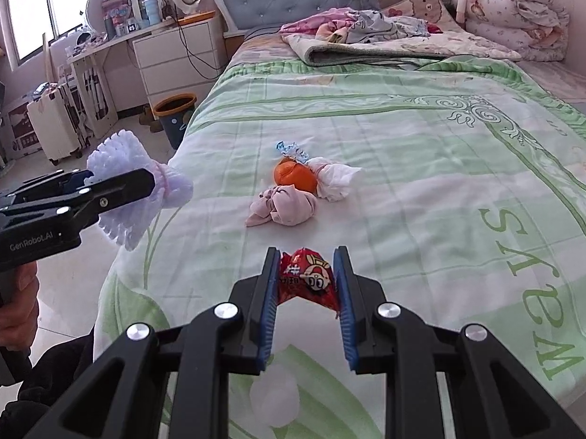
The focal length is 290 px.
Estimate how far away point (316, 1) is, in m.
1.76
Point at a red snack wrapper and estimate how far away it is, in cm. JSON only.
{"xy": [306, 277], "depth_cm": 11.1}
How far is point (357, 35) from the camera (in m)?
0.97
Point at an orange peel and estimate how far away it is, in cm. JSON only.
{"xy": [294, 173], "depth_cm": 33.9}
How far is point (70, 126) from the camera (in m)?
1.65
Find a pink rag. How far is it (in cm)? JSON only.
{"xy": [285, 206], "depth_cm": 29.3}
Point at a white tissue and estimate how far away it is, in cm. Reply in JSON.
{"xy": [336, 177], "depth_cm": 33.3}
